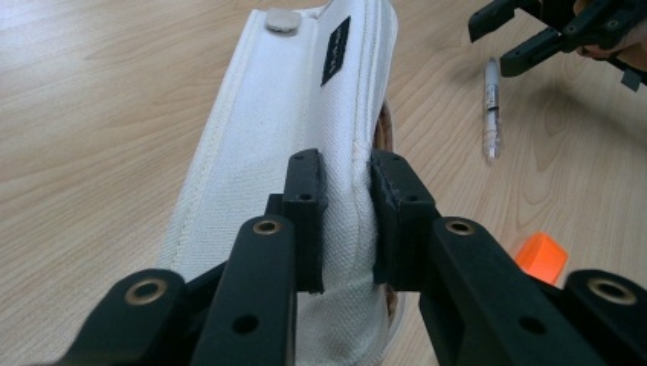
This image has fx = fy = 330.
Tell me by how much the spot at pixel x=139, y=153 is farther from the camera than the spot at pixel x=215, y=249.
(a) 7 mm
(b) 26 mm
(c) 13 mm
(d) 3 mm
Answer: b
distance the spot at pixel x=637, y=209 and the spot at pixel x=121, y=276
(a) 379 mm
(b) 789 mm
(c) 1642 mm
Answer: a
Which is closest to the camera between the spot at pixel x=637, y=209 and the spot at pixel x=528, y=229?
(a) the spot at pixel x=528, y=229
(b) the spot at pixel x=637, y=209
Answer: a
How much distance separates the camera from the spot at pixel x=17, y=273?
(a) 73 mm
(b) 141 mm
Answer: b
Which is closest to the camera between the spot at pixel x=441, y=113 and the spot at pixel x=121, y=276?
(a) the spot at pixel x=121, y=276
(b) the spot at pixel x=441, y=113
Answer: a
